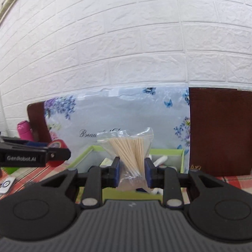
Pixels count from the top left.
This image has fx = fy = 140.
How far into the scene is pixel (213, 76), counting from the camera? 11.2 in
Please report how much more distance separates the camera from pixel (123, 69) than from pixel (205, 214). 12.4 in
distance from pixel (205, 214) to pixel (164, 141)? 12.7 in
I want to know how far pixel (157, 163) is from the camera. 14.5 in
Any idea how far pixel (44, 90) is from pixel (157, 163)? 18.8 in
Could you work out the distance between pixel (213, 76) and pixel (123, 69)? 9.1 in
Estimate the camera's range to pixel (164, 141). 14.1 in
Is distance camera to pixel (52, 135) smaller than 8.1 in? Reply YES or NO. NO
